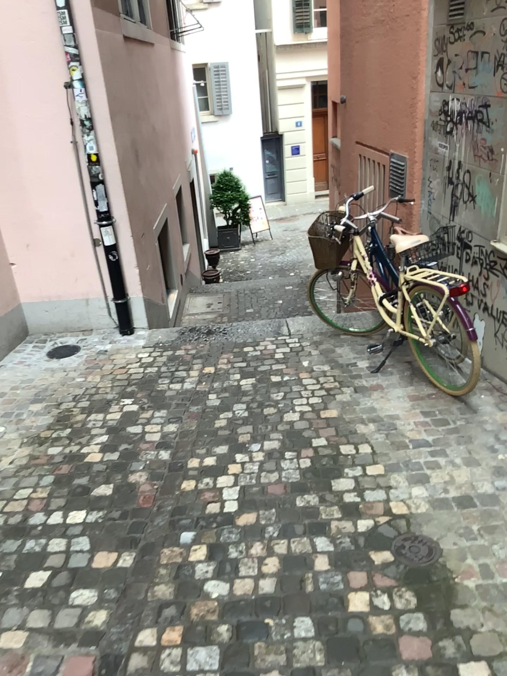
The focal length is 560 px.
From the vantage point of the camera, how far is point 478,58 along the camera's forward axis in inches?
132

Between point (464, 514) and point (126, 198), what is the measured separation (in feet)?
11.6

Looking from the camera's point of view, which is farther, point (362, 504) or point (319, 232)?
point (319, 232)

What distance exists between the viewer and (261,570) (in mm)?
2168

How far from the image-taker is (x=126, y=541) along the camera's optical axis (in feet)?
7.86

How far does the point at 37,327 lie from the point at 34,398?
4.37 feet

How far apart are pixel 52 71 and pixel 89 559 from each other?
11.5ft

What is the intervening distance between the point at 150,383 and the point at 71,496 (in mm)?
1315

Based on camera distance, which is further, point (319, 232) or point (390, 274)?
point (319, 232)

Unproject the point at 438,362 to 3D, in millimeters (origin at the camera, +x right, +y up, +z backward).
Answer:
(1249, -209, -3760)

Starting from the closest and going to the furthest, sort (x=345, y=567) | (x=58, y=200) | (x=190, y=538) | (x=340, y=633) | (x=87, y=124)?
(x=340, y=633)
(x=345, y=567)
(x=190, y=538)
(x=87, y=124)
(x=58, y=200)

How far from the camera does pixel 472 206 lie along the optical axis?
3654 millimetres

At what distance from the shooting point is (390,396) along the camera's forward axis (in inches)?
136

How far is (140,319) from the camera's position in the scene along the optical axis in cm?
496

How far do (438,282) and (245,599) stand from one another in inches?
94.1

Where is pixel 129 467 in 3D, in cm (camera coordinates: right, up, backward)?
(-65, -72, -294)

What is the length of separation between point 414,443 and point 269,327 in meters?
2.19

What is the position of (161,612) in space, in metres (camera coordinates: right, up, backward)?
(-0.33, -1.02, -2.03)

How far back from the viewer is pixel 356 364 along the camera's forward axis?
396 cm

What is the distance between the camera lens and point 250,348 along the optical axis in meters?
4.45

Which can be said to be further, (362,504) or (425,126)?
(425,126)

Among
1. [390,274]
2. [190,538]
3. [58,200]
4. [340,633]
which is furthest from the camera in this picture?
[58,200]

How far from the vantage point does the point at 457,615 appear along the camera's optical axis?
188 centimetres
